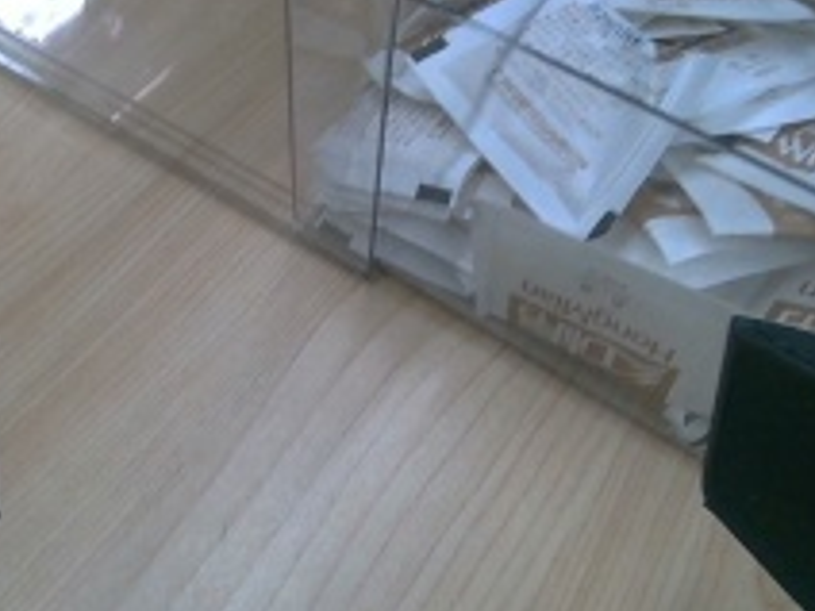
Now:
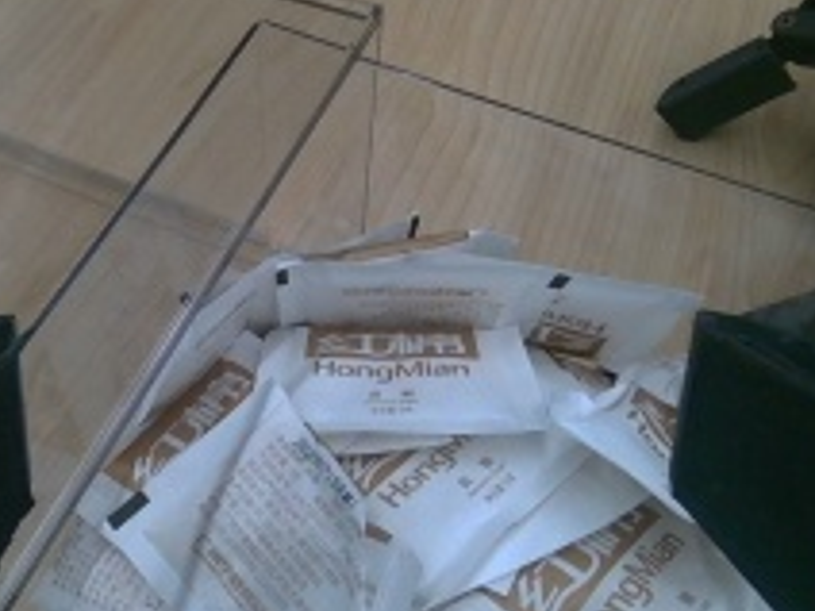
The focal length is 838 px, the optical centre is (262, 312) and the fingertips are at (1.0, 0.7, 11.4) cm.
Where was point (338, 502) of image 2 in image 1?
[626, 46]
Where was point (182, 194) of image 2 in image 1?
out of view
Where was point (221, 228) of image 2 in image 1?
out of view
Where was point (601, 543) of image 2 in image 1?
out of view
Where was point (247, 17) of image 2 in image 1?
out of view
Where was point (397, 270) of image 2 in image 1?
out of view
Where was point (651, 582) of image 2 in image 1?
out of view
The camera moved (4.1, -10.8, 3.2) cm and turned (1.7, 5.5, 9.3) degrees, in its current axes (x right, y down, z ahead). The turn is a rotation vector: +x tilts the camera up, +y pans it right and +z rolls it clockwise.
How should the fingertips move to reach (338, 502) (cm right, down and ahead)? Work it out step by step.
In image 1: (626, 46)
Lens distortion: small
Corrected for the turn = (626, 46) rotated by (-1.7, -5.5, -9.3) degrees = (488, 35)
Shift in y = 35 − 502 = -467 px
Pixels from centre = 35 − 312 = -277 px
Depth = (focal length × move down − pixels from centre × move ahead) / shift = (838 × (-10.8) − (-277) × 3.2) / (-467) = (-9050.4 − (-886.4)) / (-467) = -8164 / (-467) = 17.5 cm
Right of the camera = (x − centre x) × depth / focal length = (338 − 262) × 17.5 / 838 = 1.6 cm
Down from the camera = (y − centre y) × depth / focal length = (502 − 312) × 17.5 / 838 = 4.0 cm
Offset = (right, down, depth) − fingertips = (1.6, 4.0, 17.5) − (1.0, 0.7, 11.4) = (0.6, 3.3, 6.1) cm
Would closing now pinch that exact spot? no
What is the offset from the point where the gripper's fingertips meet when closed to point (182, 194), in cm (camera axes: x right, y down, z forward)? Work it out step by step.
In image 1: out of view, so can't triangulate
Depth by eye ≈ 17.6 cm
Right of the camera = (x − centre x) × depth / focal length = (182 − 262) × 17.6 / 838 = -1.7 cm
Down from the camera = (y − centre y) × depth / focal length = (194 − 312) × 17.6 / 838 = -2.5 cm
Offset = (right, down, depth) − fingertips = (-1.7, -2.5, 17.6) − (1.0, 0.7, 11.4) = (-2.7, -3.2, 6.2) cm
Would closing now pinch that exact spot? no
